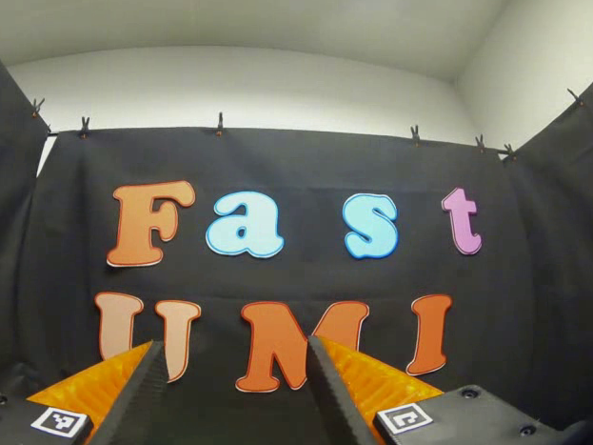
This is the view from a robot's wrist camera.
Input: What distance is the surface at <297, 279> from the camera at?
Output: 743 mm.
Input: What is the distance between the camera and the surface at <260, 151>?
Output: 889 mm.
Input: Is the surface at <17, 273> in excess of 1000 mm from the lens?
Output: No.
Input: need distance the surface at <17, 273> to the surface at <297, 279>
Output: 802 mm.
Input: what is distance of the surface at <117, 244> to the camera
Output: 718 mm.
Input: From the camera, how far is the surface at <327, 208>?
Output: 827 mm.
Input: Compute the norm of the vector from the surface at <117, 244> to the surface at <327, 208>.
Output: 587 mm.
